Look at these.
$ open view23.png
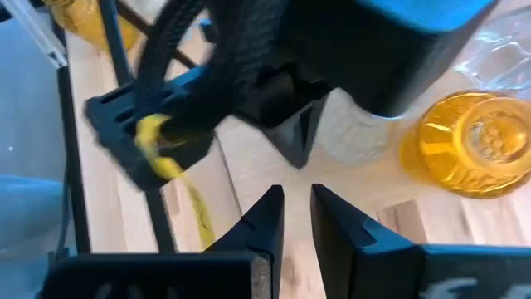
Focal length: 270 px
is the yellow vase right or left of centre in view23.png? right
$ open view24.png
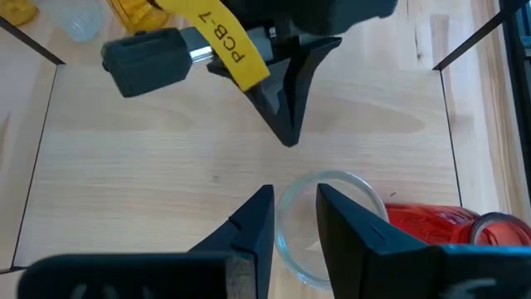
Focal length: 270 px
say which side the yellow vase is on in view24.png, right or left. left
